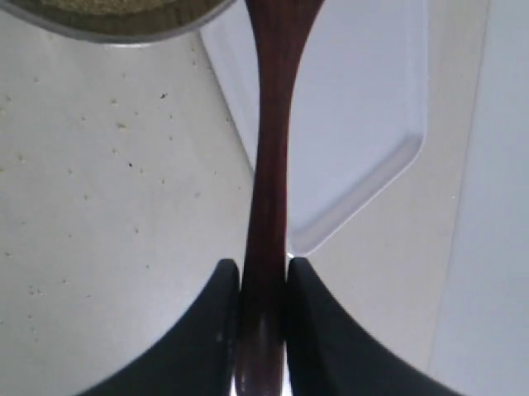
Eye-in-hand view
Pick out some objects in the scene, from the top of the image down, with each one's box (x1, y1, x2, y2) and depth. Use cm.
1. white plastic tray: [202, 0, 427, 255], 35.5 cm
2. round metal pan: [0, 0, 235, 45], 16.0 cm

